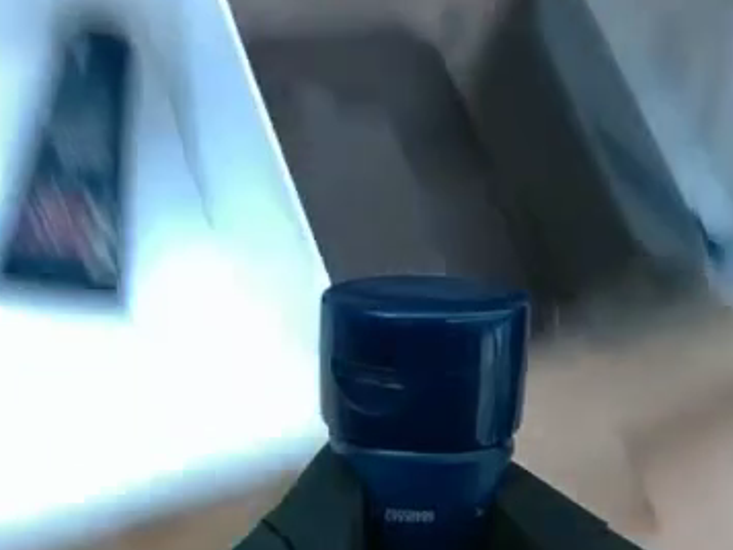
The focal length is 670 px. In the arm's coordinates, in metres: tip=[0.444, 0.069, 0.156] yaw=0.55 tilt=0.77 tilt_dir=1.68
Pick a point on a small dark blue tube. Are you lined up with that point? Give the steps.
Small dark blue tube: pixel (421, 368)
Spot straight below the gripper: (414, 467)
Gap right in the image ≈ -0.014 m
Gap up in the image ≈ 0.006 m
Image right, in the arm's axes = (cos(yaw), sin(yaw)) = (cos(0.55), sin(0.55)) = (0.853, 0.523)
Image up, in the arm's axes = (-sin(yaw), cos(yaw)) = (-0.523, 0.853)
Move = gap right · image right + gap up · image up = -0.014 · (0.853, 0.523) + 0.006 · (-0.523, 0.853) = (-0.015, -0.002) m
Target = tip + move = (0.444, 0.069) + (-0.015, -0.002) = (0.429, 0.067) m
Length of the move = √((-0.015)² + (-0.002)²) = 0.015 m
Lined up (within 0.02 m)? 0.015 < 0.02, so yes
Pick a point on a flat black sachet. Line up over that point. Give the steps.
Flat black sachet: pixel (70, 163)
Spot straight below the gripper: (414, 467)
Gap right in the image ≈ -0.068 m
Gap up in the image ≈ 0.121 m
Image right, in the arm's axes = (cos(yaw), sin(yaw)) = (cos(0.55), sin(0.55)) = (0.853, 0.523)
Image up, in the arm's axes = (-sin(yaw), cos(yaw)) = (-0.523, 0.853)
Move = gap right · image right + gap up · image up = -0.068 · (0.853, 0.523) + 0.121 · (-0.523, 0.853) = (-0.121, 0.068) m
Target = tip + move = (0.444, 0.069) + (-0.121, 0.068) = (0.323, 0.137) m
Length of the move = √((-0.121)² + 0.068²) = 0.139 m
Lined up before the move (within 0.02 m)? 0.139 ≥ 0.02, so no
